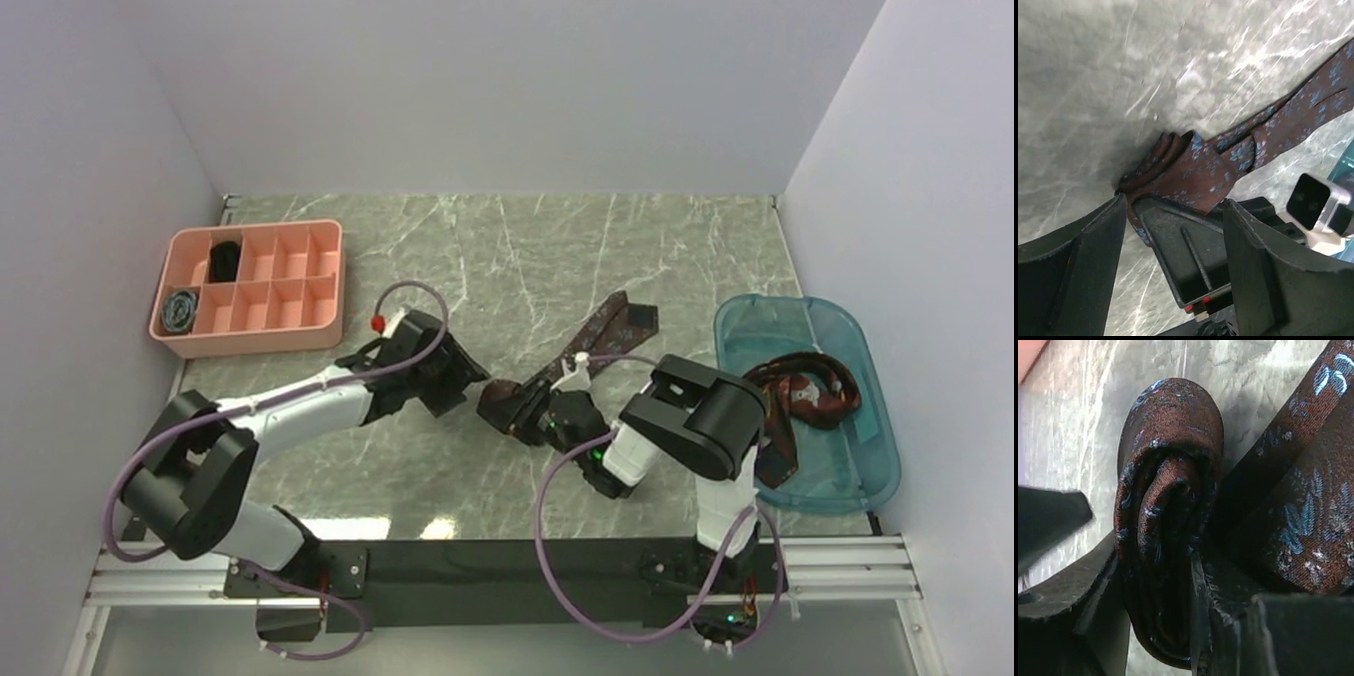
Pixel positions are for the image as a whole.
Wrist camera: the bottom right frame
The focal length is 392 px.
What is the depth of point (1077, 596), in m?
0.076
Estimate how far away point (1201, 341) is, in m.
0.144
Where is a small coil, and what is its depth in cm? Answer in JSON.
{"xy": [1168, 492], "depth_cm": 8.9}
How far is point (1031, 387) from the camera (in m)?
0.503
